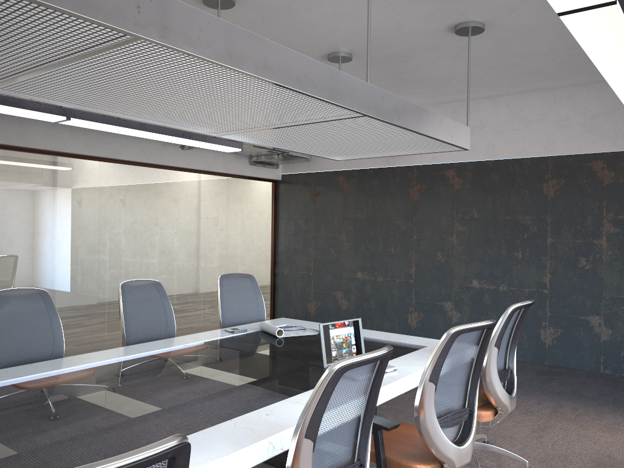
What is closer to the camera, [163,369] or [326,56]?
[163,369]

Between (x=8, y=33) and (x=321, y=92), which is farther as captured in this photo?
(x=321, y=92)

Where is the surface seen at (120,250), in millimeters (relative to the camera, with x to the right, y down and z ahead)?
(-2432, 206, 6881)

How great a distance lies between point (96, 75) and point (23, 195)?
3951 millimetres

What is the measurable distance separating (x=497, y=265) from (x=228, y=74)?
5.34m

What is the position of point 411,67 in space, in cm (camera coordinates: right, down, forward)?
(107, -178, 579)

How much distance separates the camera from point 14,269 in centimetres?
585

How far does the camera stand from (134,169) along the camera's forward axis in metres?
7.03

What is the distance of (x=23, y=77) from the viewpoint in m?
2.57

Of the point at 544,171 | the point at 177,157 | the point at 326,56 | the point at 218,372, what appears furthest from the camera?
the point at 177,157

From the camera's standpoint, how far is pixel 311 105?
3.15 m

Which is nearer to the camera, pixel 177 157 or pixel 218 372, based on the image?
pixel 218 372

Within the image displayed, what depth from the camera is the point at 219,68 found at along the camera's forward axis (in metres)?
2.46

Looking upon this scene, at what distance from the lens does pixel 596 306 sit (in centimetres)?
626

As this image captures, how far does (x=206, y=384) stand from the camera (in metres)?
2.90

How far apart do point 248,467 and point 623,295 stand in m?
5.51

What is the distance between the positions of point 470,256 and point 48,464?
6101 millimetres

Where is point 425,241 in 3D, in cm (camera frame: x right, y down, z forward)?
(158, 10, 757)

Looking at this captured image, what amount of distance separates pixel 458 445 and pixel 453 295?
191 inches

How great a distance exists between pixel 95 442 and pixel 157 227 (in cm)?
545

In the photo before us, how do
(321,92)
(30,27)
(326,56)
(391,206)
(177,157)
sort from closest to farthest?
(30,27), (321,92), (326,56), (177,157), (391,206)

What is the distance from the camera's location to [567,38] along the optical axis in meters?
4.87

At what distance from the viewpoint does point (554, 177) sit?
21.5ft
